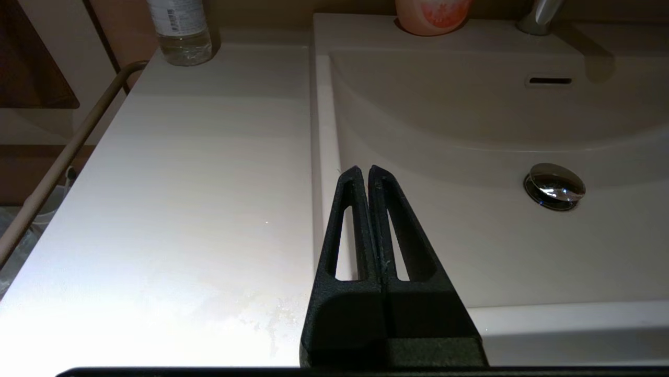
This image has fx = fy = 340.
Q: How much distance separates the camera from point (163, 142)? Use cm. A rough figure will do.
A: About 37 centimeters.
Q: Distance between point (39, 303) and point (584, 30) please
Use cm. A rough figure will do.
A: About 71 centimeters.
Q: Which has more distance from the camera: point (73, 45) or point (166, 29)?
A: Point (73, 45).
